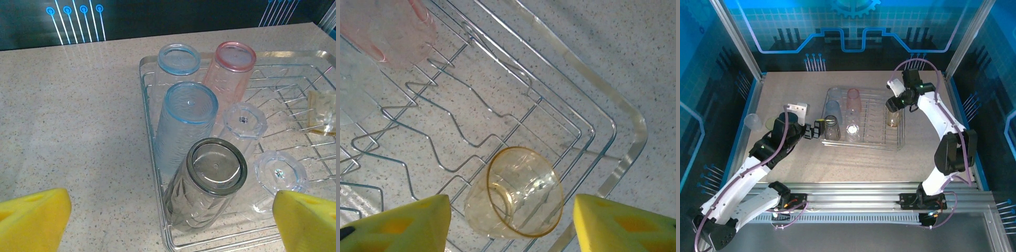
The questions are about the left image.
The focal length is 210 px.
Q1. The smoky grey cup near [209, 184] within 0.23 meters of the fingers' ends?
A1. yep

